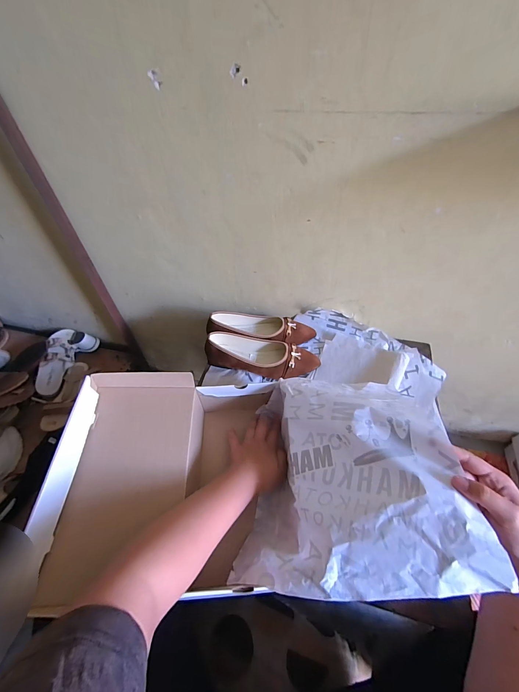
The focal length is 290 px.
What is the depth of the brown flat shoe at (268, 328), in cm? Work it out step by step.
Opposite edges: (207, 320), (316, 334)
True size across the line of sight ≈ 25.1 cm
Size in pixels = sqrt((316 - 207)^2 + (334 - 320)^2) = 110 px
Distance = focal length * true size / size in pixels = 290 * 25.1 / 110 = 66.2 cm
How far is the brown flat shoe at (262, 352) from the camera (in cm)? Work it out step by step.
Opposite edges: (204, 347), (318, 366)
True size across the line of sight ≈ 24.6 cm
Size in pixels = sqrt((318 - 204)^2 + (366 - 347)^2) = 116 px
Distance = focal length * true size / size in pixels = 290 * 24.6 / 116 = 61.5 cm
